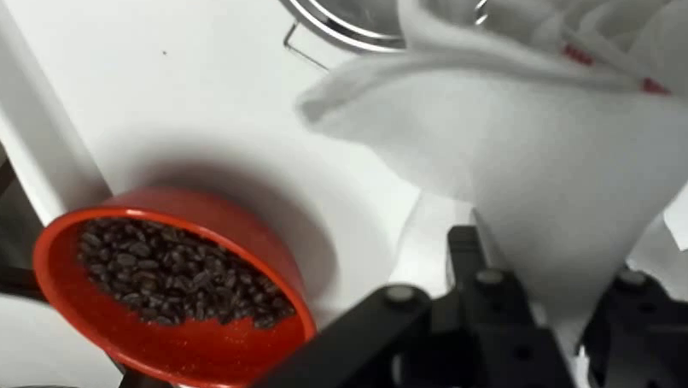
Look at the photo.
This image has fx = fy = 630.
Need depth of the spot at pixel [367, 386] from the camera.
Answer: approximately 0.103 metres
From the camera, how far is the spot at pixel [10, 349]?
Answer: approximately 1.359 metres
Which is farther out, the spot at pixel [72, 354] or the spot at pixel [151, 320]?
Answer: the spot at pixel [72, 354]
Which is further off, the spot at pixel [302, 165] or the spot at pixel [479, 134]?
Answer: the spot at pixel [302, 165]
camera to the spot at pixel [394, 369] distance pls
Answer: approximately 0.110 metres
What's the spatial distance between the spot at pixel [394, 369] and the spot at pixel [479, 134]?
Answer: approximately 0.059 metres
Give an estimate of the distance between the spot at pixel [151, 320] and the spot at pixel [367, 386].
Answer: approximately 0.354 metres
